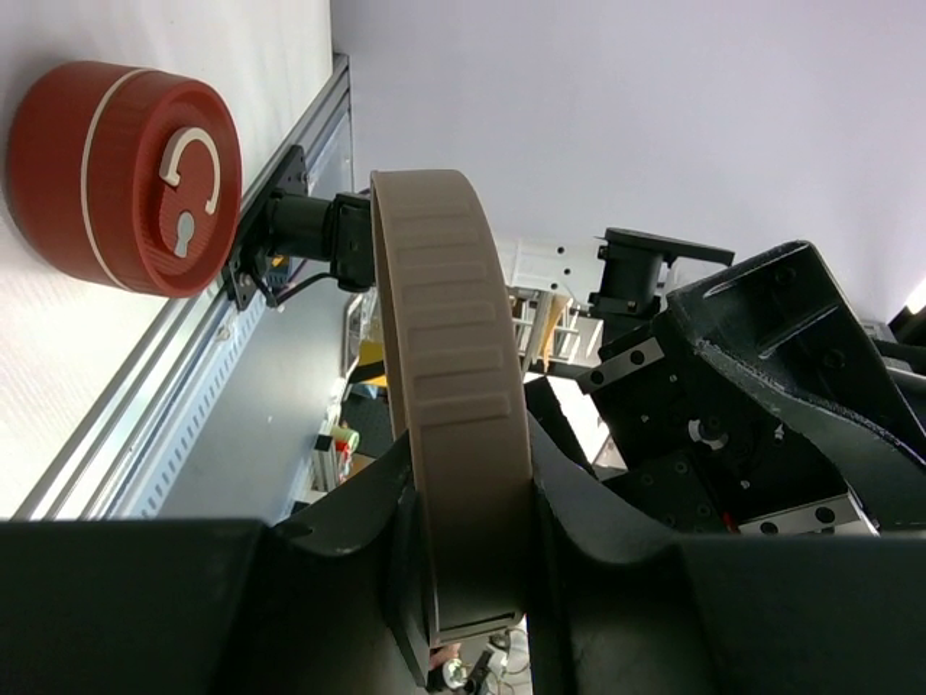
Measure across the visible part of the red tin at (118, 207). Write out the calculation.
Actual size: about 10.4 cm
Opposite edges: (108, 284), (139, 69)
Size in the image = sqrt((139 - 108)^2 + (284 - 69)^2) = 217 px
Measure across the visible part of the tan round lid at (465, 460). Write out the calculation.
Actual size: about 8.4 cm
Opposite edges: (430, 171), (486, 631)
Size in the image = sqrt((486 - 430)^2 + (631 - 171)^2) = 463 px
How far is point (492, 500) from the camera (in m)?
0.09
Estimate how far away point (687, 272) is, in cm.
52.8
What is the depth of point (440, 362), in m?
0.09
